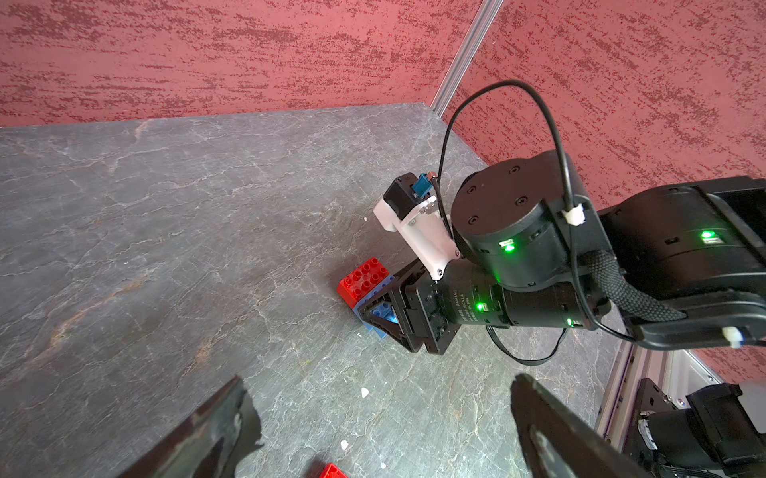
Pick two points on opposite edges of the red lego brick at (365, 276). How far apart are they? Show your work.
Physical size ≈ 6.5 cm
Edges: (342, 298), (380, 263)
Size in pixels = √((380 − 342)² + (298 − 263)²) = 52 px
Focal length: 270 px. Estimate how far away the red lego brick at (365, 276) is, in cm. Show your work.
Distance from the camera = focal length × physical size ÷ size in pixels = 270 × 6.5 ÷ 52 = 33.8 cm
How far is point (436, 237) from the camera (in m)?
0.25
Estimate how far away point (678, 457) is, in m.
0.34
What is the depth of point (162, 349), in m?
0.25
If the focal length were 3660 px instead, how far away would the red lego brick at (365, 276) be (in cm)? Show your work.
Distance from the camera = focal length × physical size ÷ size in pixels = 3660 × 6.5 ÷ 52 = 457.5 cm
